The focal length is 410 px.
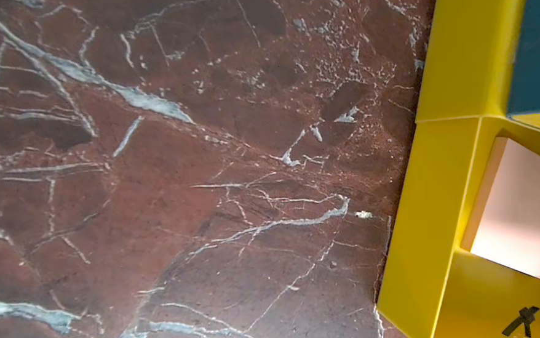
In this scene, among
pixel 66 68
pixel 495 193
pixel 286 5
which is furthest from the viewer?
pixel 495 193

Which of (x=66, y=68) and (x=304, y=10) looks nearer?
(x=66, y=68)

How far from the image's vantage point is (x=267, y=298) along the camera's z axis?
9.32 inches

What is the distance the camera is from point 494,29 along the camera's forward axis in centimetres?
18.7

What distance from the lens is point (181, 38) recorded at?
0.22 m

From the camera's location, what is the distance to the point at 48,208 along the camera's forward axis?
0.21 m

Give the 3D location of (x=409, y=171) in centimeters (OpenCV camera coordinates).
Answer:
(8.7, 0.1, 24.5)

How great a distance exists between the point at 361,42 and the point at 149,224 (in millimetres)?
151

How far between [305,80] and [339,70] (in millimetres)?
22

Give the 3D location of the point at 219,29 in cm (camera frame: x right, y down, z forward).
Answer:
(-2.4, -6.8, 22.4)

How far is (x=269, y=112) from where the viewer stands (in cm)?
23.2

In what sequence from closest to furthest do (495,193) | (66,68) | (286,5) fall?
(66,68), (286,5), (495,193)

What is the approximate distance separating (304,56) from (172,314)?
0.15m

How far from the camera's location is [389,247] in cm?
24.9

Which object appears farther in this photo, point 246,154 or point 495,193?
point 495,193

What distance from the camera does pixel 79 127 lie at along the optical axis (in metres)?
0.21

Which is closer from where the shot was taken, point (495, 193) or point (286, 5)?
point (286, 5)

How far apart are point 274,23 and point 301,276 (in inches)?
5.29

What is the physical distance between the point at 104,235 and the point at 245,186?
70mm

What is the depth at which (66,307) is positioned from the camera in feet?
0.70

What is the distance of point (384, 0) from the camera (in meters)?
0.25

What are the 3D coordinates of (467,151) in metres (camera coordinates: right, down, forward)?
(0.101, -0.008, 0.195)

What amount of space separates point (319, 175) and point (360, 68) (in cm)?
6.6
